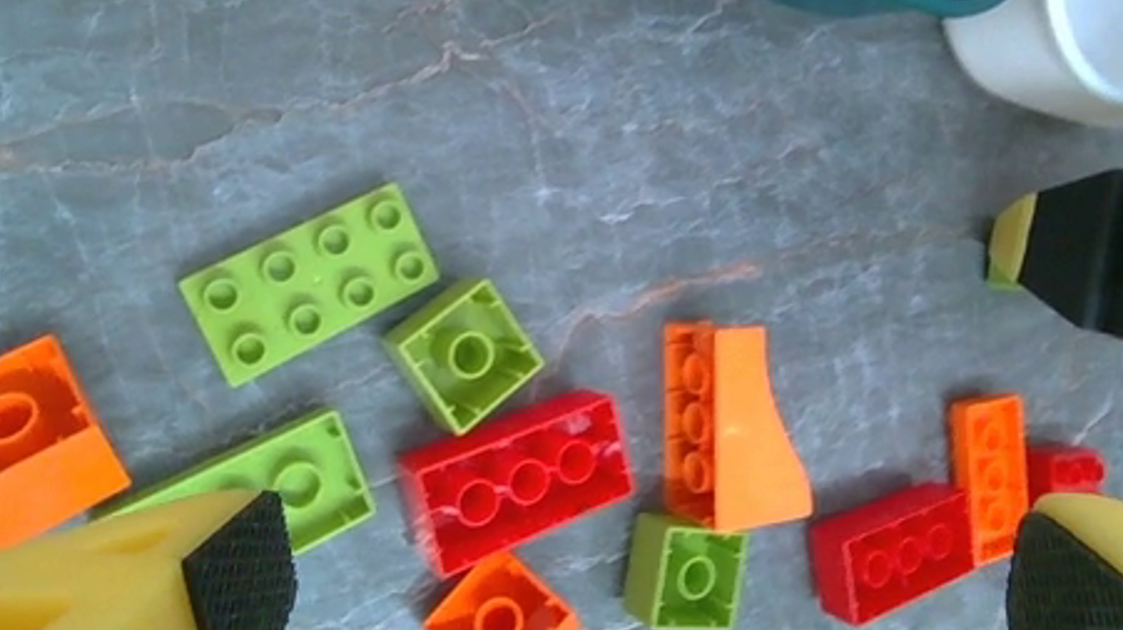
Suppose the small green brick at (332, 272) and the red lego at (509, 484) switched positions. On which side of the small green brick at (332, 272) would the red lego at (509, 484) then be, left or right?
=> left
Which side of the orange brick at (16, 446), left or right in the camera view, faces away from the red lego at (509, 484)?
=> left
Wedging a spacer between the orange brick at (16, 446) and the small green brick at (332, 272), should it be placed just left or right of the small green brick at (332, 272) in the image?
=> left
